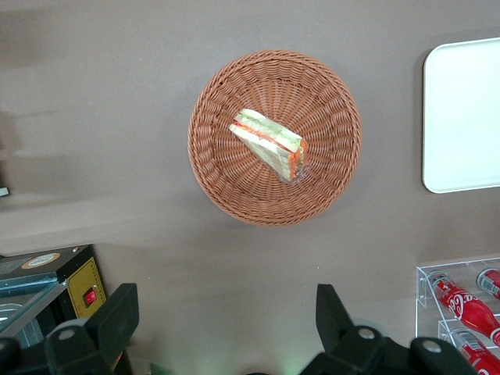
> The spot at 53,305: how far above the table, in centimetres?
14.3 cm
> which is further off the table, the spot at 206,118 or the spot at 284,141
the spot at 284,141
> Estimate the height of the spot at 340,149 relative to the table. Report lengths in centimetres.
3.0 cm
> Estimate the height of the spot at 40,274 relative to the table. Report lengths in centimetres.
12.3 cm
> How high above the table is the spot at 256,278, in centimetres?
0.0 cm
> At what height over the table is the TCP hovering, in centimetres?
42.3 cm
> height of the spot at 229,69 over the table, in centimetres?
5.5 cm
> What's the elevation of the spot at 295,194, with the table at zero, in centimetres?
1.7 cm
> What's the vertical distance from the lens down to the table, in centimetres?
57.1 cm
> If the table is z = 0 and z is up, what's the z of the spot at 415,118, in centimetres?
0.0 cm
